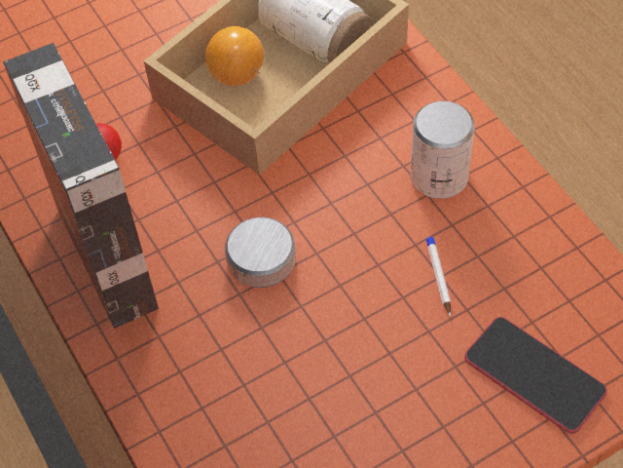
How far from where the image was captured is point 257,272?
1.407 meters

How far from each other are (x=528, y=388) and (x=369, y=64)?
19.90 inches

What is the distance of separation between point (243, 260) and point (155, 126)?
27.3 cm

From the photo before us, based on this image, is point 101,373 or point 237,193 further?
point 237,193

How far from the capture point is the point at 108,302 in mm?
1363

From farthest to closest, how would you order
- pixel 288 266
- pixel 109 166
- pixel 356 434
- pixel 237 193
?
pixel 237 193 → pixel 288 266 → pixel 356 434 → pixel 109 166

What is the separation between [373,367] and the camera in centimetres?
136.9

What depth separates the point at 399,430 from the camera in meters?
1.324

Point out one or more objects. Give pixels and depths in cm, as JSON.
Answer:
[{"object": "phone", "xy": [535, 374], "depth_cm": 134.7}, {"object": "pencil", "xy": [439, 274], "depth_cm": 142.5}]

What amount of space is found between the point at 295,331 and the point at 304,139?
0.940ft

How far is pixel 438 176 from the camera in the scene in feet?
4.776

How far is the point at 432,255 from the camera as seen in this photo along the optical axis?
1.441 metres

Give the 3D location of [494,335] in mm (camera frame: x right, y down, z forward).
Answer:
(212, 118, 1377)

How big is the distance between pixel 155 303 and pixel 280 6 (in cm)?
45.1

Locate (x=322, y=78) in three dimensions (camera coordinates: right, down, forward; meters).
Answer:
(0.014, -0.199, 1.519)

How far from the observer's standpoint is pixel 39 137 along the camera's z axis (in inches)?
48.14

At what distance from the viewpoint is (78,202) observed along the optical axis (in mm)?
1202

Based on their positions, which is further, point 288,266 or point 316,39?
point 316,39
